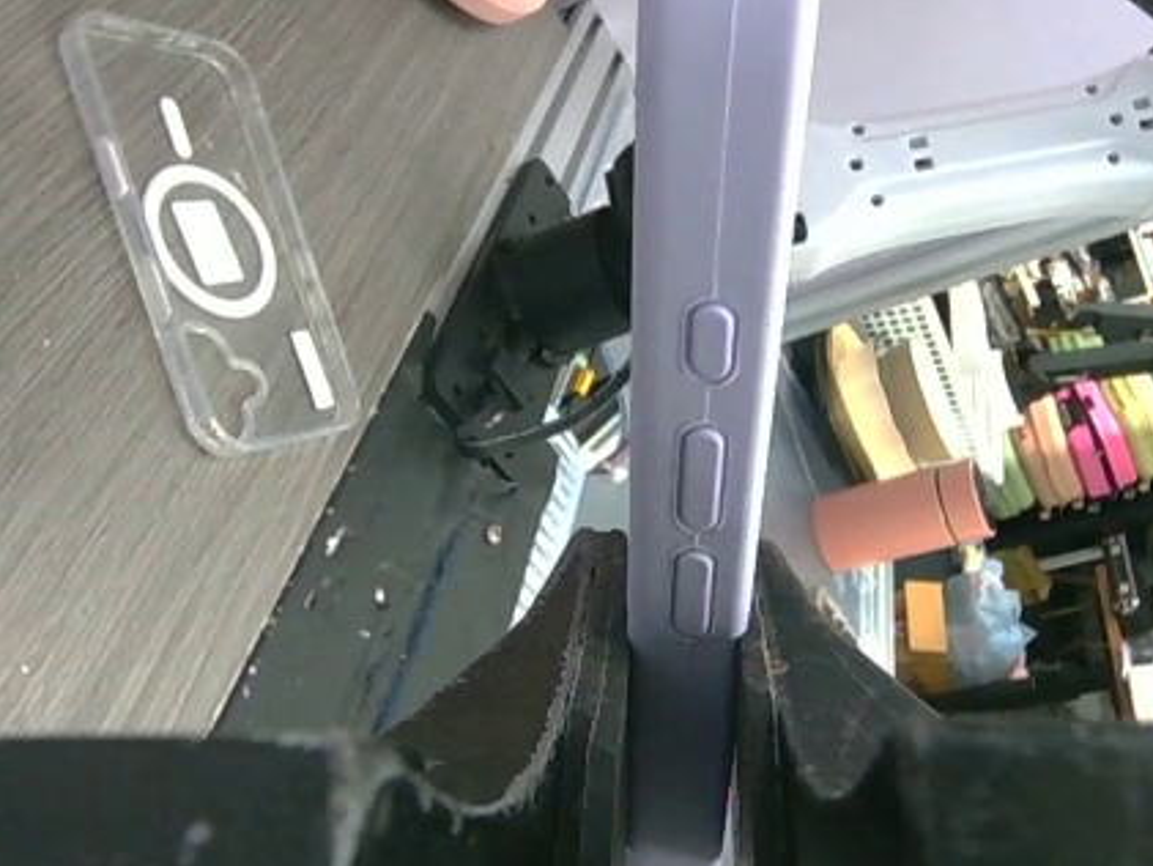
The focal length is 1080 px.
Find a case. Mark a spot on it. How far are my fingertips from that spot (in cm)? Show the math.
Where the fingertips would meet: at (677, 552), depth ≈ 14.9 cm
Case: at (190, 168), depth ≈ 37.3 cm
Ahead = object depth - fingertip depth = 37.3 - 14.9 = 22.4 cm
Right of the fingertips ≈ -17.5 cm
Down from the fingertips ≈ -10.6 cm
Total distance = sqrt(ahead^2 + right^2 + down^2) = sqrt(22.4^2 + (-17.5)^2 + (-10.6)^2) = 30.3 cm
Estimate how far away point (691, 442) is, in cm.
9.3
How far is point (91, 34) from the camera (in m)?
0.348
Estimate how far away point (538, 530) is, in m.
0.507
